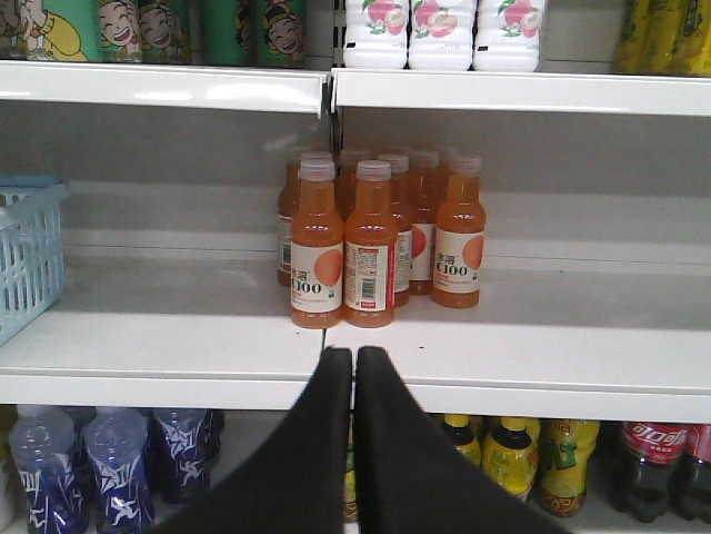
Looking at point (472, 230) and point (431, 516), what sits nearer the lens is point (431, 516).
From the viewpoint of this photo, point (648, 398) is 21.9 inches away.
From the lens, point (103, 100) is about 17.8 inches away.
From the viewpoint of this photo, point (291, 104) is 18.1 inches away.
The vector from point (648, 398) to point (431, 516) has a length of 23.1 inches.
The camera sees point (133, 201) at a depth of 33.8 inches.
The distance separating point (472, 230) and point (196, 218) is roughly 17.0 inches.
